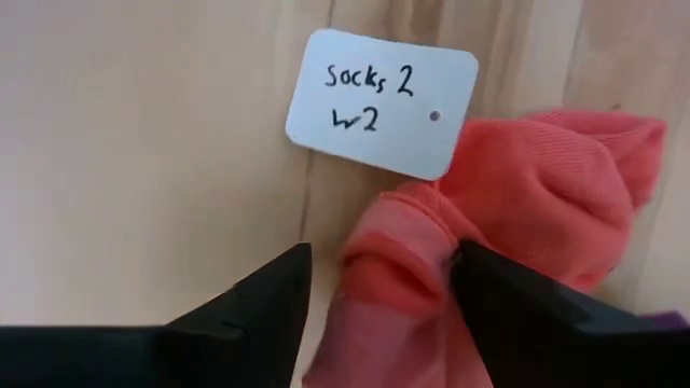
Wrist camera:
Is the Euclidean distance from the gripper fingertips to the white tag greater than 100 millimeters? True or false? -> false
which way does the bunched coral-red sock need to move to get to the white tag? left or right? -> left
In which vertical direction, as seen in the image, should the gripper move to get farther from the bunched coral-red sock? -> down
